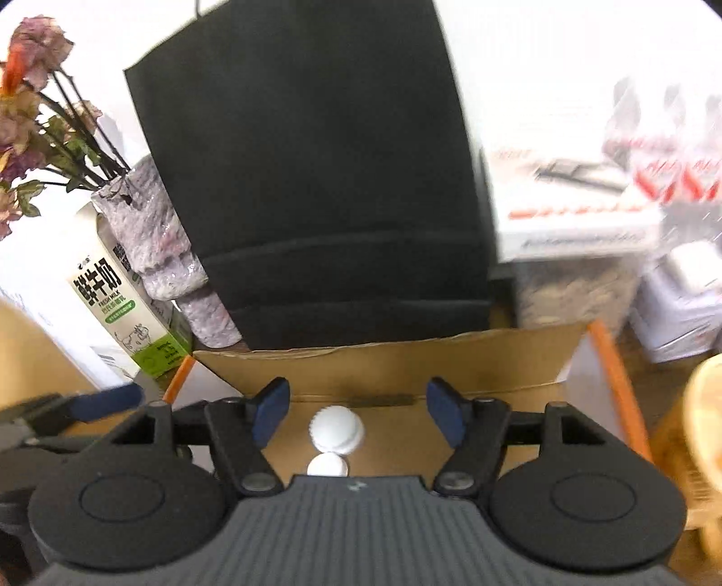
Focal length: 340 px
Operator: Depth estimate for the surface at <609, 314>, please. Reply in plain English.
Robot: 20.3 cm, roughly.
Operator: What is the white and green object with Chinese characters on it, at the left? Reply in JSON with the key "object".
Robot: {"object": "milk carton"}
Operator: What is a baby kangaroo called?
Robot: A joey
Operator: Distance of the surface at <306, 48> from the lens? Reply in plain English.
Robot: Roughly 14.7 cm from the viewpoint.
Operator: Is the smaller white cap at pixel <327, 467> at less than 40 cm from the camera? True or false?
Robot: True
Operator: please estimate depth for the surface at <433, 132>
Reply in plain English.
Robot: Around 16.4 cm.
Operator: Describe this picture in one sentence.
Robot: A black gripper faces an open cardboard box holding two small white round items, with a black paper bag, a vase of dried flowers, a carton and other containers behind it.
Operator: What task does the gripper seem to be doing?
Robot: It seems to be picking up or placing small white items in an open box.
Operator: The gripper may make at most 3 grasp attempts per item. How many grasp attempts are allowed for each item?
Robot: At most 3 grasp attempts are allowed per item.
